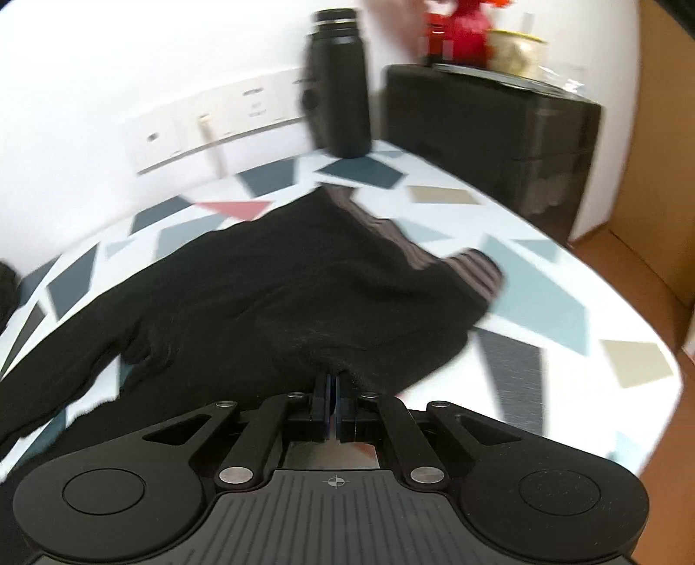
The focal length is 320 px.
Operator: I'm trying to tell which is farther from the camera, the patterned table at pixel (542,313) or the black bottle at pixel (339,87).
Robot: The black bottle is the farther one.
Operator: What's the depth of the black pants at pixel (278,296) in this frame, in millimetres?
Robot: 259 mm, roughly.
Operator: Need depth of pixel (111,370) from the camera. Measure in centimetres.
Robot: Roughly 23.1 cm.
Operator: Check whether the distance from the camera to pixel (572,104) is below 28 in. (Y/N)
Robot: Y
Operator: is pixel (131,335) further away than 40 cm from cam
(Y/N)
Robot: N
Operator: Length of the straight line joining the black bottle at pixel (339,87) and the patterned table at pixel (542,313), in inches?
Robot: Close to 15.8 in.
